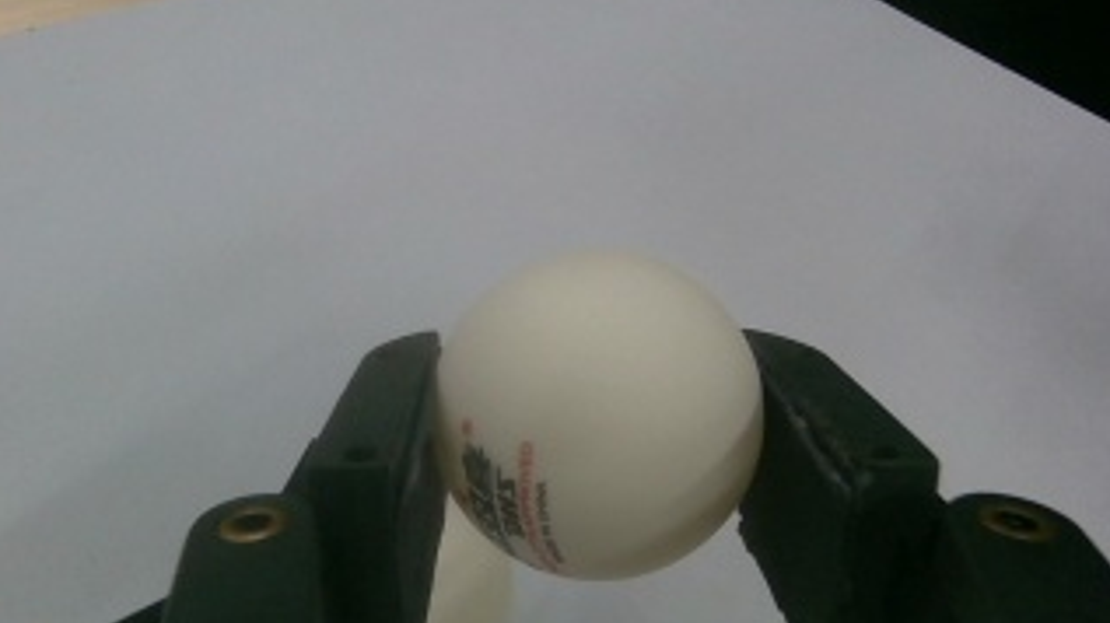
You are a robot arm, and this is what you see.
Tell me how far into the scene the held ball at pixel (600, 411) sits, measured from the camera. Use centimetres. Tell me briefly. Roughly 6.5 centimetres.
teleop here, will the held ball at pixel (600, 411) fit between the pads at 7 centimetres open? Yep.
